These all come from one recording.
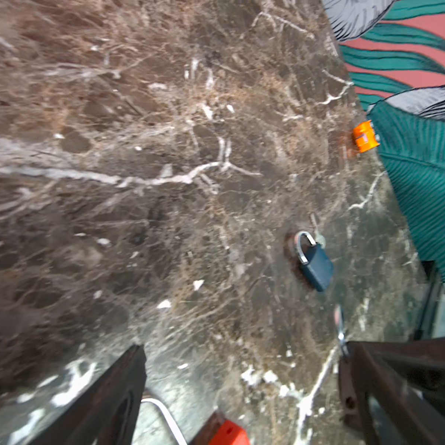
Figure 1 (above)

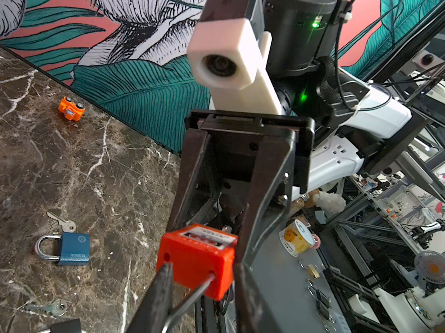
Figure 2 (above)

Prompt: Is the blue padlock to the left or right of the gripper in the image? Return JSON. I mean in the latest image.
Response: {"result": "left"}

